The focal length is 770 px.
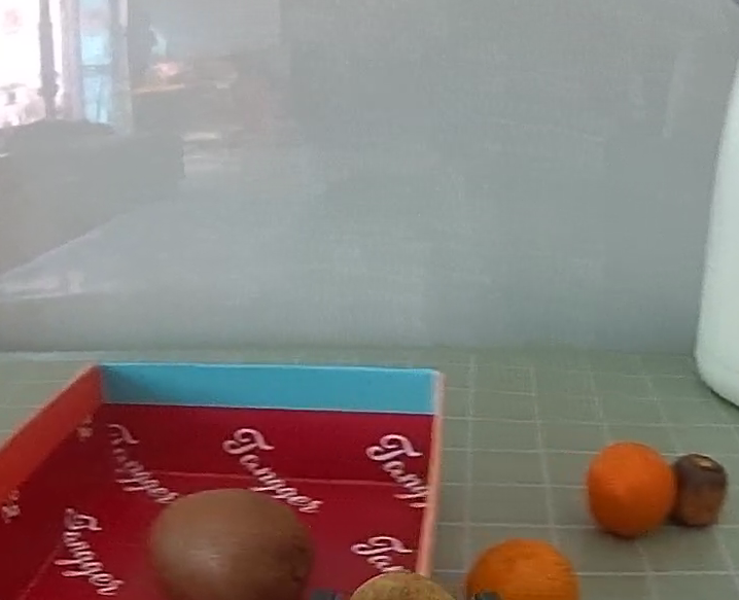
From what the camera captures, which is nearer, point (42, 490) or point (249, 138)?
point (42, 490)

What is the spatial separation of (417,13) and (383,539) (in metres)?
0.341

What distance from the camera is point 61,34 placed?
522 mm

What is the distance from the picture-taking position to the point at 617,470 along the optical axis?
29.2cm

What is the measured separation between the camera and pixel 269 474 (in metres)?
0.350

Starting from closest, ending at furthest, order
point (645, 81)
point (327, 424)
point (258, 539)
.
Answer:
point (258, 539), point (327, 424), point (645, 81)

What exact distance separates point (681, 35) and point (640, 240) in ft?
0.473

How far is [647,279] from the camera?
0.506m

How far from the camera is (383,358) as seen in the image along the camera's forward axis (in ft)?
1.634

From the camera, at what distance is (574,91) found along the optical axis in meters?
0.482

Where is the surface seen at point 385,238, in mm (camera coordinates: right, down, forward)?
(11, -42, 528)

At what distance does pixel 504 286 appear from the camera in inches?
20.61

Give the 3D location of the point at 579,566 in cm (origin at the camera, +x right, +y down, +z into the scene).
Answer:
(8.3, 10.3, 28.1)

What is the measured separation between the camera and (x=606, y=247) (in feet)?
1.660

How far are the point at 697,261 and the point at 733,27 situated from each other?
0.166 m

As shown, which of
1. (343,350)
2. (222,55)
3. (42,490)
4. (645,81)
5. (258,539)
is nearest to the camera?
(258,539)

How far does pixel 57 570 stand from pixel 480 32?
1.310ft

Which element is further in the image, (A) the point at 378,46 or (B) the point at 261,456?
(A) the point at 378,46

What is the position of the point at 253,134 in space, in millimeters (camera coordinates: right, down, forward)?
(-80, -116, 523)

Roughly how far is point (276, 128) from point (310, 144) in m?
0.026

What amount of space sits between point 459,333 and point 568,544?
0.834ft

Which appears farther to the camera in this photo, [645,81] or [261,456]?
[645,81]

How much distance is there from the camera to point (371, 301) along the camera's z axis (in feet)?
1.775
